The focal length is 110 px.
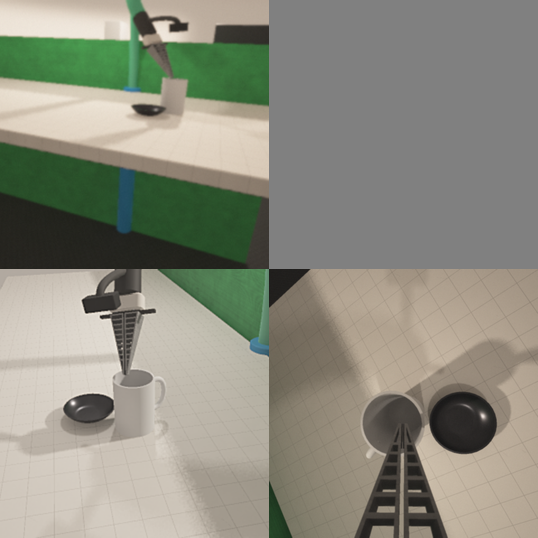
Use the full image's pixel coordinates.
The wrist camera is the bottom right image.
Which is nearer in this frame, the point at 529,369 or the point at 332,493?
the point at 529,369

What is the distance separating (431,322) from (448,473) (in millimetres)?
291

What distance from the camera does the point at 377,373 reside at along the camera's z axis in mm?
243

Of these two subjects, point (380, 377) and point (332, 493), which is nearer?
point (380, 377)

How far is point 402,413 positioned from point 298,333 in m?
0.323

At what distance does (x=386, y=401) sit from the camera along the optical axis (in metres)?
0.190

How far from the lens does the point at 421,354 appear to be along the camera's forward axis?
22.6 cm

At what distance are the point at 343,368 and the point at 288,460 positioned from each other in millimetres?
272

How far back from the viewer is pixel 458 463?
215mm

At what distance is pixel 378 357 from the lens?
24.3 centimetres

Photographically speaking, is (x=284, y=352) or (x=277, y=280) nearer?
(x=284, y=352)

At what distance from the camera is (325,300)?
0.265 metres

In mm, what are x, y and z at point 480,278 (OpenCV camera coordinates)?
(139, -223, 205)

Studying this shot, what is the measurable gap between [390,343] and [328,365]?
0.153 meters

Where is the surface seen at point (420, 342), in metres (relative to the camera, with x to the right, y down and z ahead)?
(0.034, -0.121, 0.226)

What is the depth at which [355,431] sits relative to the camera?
254 mm

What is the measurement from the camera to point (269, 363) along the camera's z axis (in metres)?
0.299
